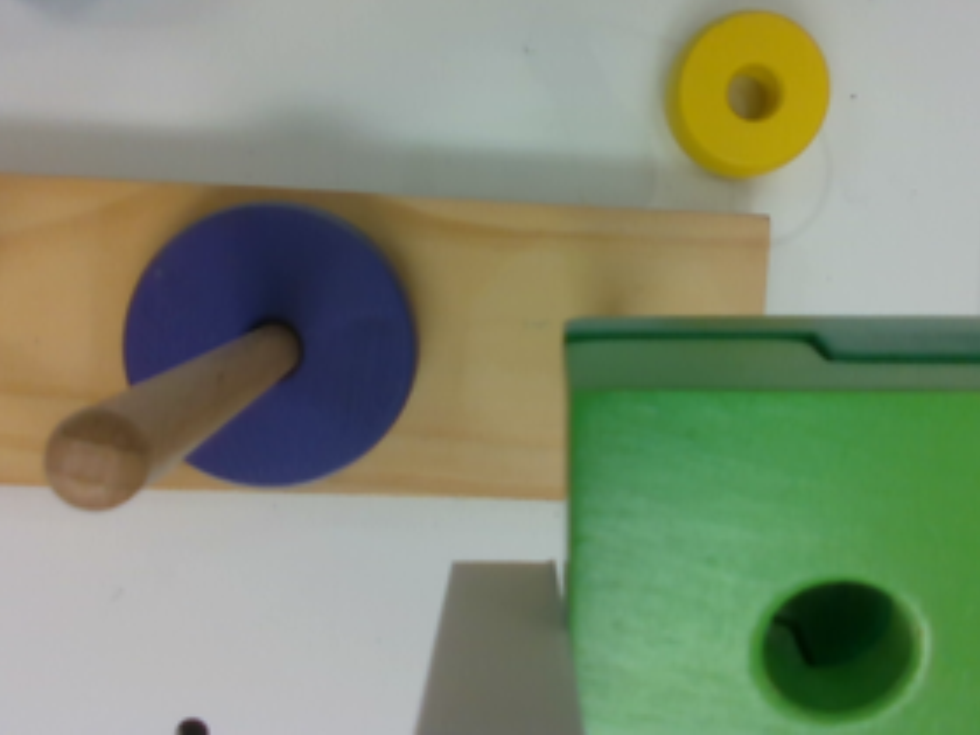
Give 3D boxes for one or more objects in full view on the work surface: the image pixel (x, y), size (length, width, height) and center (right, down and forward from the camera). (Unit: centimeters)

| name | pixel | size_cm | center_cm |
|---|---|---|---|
| yellow ring | [750, 92] | [4.6, 4.3, 1.8] | [7.4, -7.9, 30.9] |

